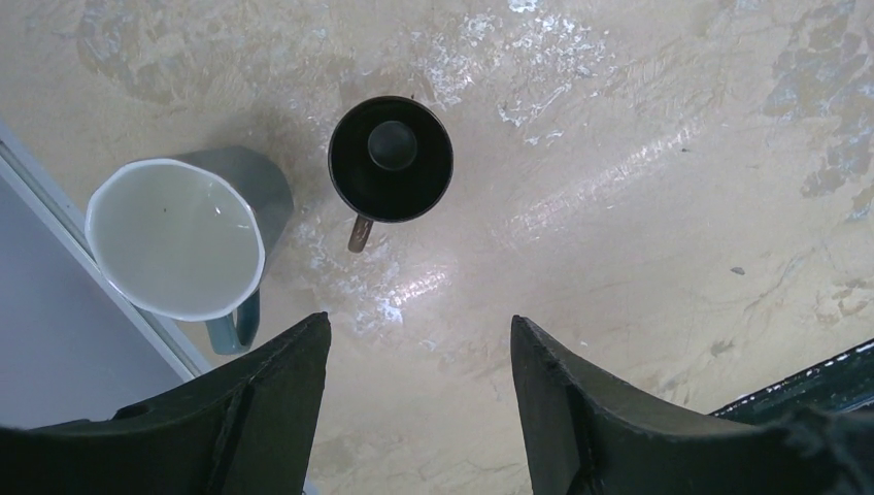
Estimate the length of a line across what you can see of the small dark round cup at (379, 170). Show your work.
Real size ≈ 6.7 cm
Opposite edges: (333, 183), (453, 152)
Size in pixels = √((453 − 333)² + (183 − 152)²) = 124 px
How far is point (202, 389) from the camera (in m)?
0.09
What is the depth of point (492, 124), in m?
0.32
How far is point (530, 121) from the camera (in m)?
0.32
